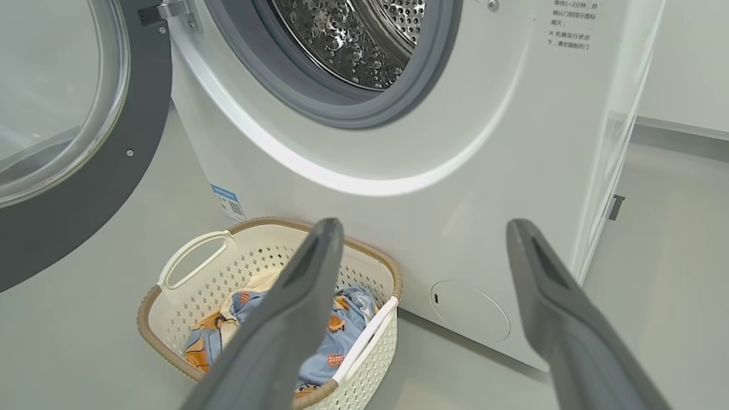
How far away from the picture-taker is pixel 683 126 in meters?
0.803

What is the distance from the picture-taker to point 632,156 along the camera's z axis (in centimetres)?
85.6

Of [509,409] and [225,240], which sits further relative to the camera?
[225,240]

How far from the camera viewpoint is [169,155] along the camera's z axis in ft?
3.595

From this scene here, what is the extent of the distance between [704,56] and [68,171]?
996 mm

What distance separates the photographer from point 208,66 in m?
0.558

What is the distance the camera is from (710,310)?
55.4 centimetres

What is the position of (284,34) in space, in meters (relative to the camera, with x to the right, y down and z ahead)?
(-0.099, -0.213, 0.531)

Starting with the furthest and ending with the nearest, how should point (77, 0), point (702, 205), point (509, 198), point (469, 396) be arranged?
point (702, 205) → point (469, 396) → point (77, 0) → point (509, 198)

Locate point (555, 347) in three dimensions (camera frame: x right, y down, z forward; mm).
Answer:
(36, 27, 78)

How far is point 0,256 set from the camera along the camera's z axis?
42.0cm

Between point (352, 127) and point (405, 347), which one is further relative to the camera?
point (405, 347)

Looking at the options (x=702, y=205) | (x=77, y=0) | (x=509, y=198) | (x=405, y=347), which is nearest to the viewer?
(x=509, y=198)

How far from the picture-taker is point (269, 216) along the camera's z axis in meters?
0.612

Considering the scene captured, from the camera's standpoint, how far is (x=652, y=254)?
648 mm

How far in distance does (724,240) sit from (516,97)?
60.9cm

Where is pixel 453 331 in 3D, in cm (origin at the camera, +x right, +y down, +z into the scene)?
(11.6, 16.5, 55.4)

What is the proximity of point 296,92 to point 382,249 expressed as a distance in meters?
0.215

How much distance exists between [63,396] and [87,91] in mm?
411

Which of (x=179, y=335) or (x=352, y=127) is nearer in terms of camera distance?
(x=352, y=127)

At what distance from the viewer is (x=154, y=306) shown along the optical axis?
0.515m

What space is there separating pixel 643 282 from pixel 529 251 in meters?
0.650

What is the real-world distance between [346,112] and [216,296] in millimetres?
323
